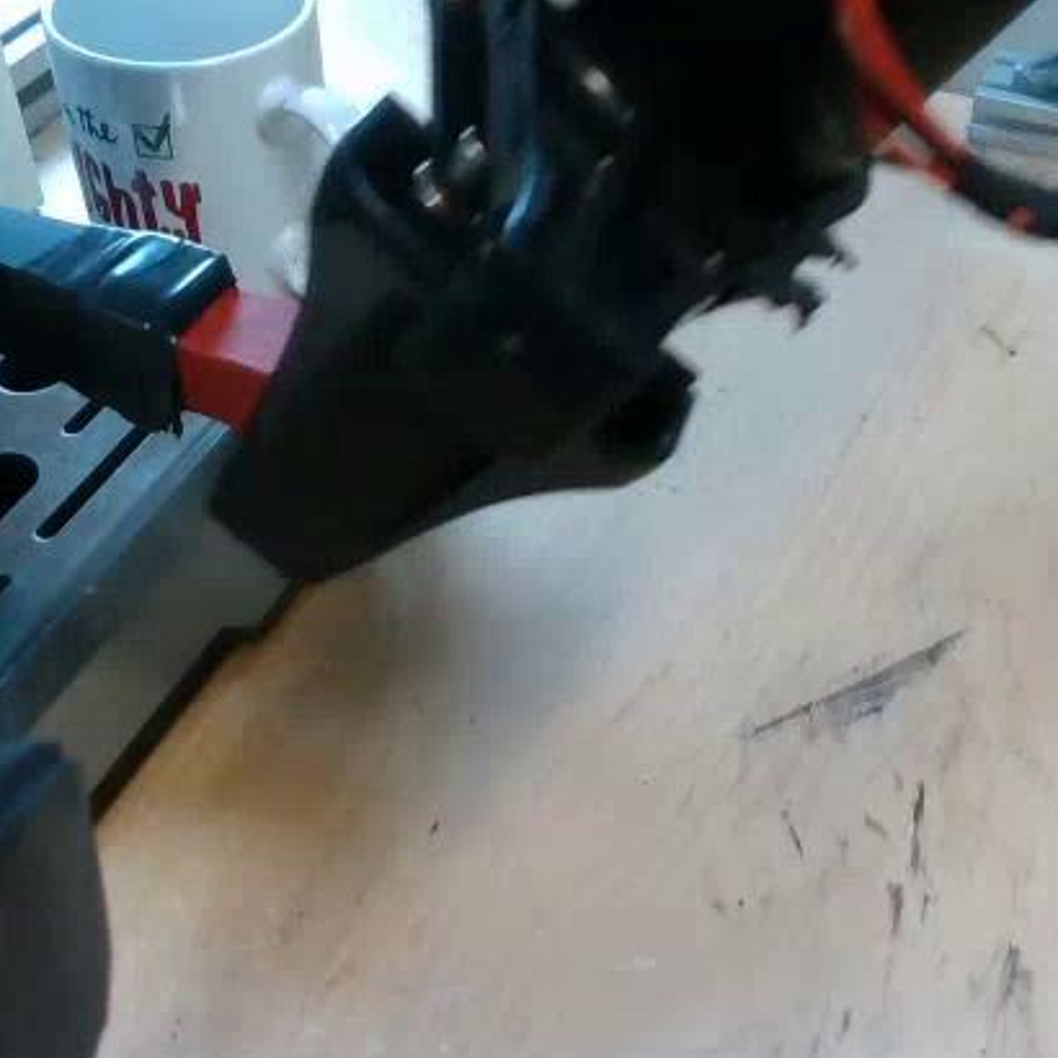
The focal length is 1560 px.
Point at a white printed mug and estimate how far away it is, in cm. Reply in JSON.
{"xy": [184, 81], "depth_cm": 44.7}
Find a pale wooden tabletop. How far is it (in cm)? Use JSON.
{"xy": [816, 661], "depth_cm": 41.0}
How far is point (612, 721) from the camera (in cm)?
39.5
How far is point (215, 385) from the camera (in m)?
0.261
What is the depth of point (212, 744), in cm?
38.9
